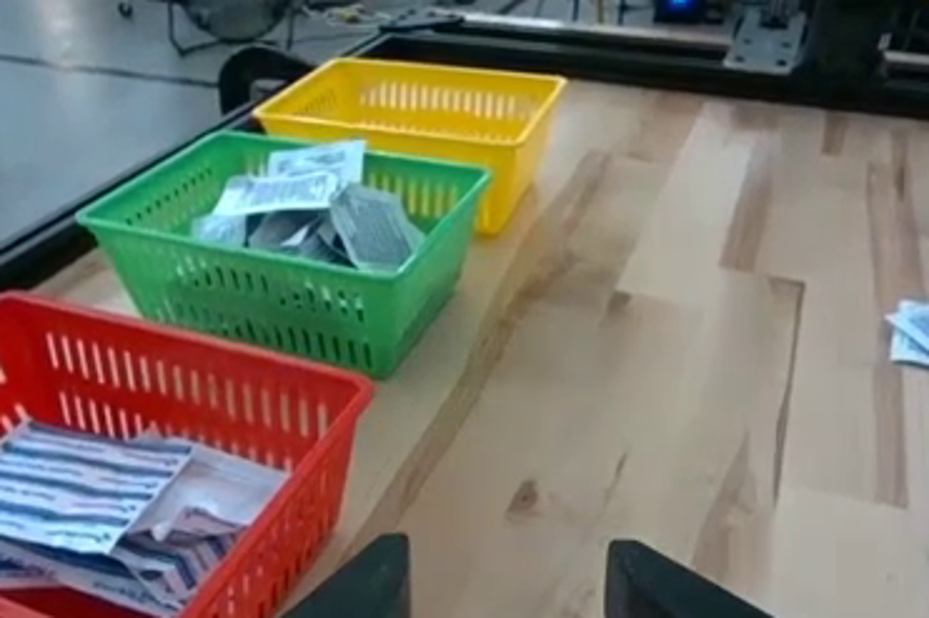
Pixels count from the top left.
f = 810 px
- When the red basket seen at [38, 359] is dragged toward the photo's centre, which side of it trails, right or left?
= left
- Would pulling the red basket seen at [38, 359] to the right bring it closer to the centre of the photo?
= yes
